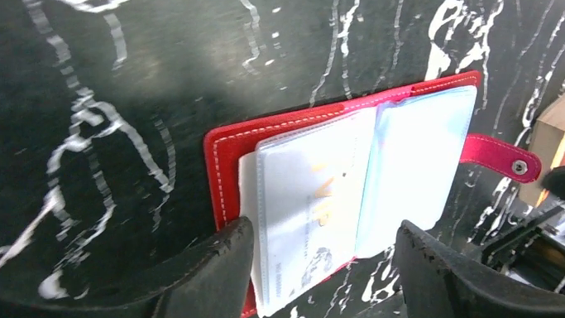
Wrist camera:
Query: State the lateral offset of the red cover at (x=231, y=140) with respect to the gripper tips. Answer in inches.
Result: left 1.3 in
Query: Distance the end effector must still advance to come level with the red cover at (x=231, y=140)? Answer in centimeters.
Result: ~1.1 cm
